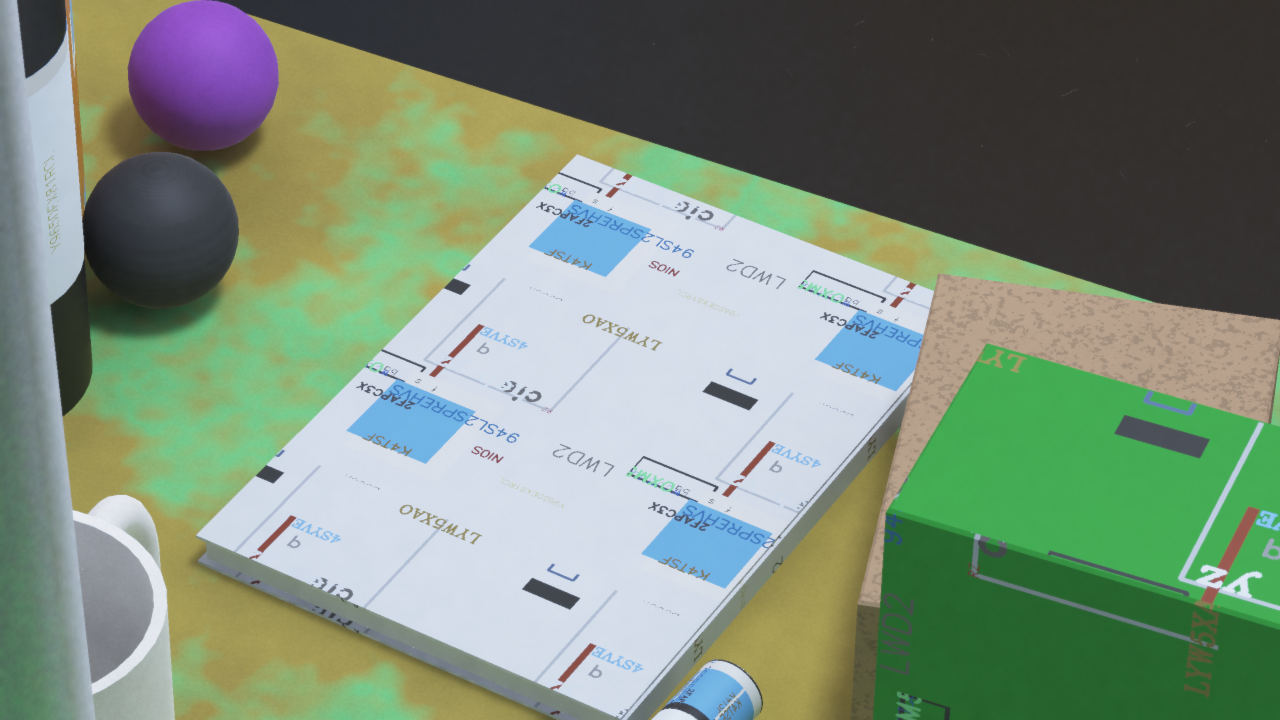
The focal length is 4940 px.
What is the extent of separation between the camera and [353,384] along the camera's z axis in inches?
51.94

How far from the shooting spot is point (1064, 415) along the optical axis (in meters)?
1.05

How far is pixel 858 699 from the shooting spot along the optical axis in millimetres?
1215

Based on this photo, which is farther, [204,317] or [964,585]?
[204,317]

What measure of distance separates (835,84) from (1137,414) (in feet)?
4.83

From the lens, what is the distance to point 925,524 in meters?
1.03

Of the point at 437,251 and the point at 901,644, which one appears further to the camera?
the point at 437,251

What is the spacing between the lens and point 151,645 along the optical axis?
3.668 feet

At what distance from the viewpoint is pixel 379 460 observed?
4.252 ft

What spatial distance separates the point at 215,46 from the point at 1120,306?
274mm

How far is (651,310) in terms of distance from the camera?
52.93 inches

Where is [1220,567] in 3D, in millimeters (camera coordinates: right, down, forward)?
(120, 43, 1018)

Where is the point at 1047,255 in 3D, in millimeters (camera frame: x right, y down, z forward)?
(199, -51, 2415)

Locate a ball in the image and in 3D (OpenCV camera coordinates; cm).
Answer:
[160,230], at (-12.9, -3.5, 132.8)

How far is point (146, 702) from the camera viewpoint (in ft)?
3.69

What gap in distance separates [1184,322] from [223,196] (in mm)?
264

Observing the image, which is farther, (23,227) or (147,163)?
(147,163)
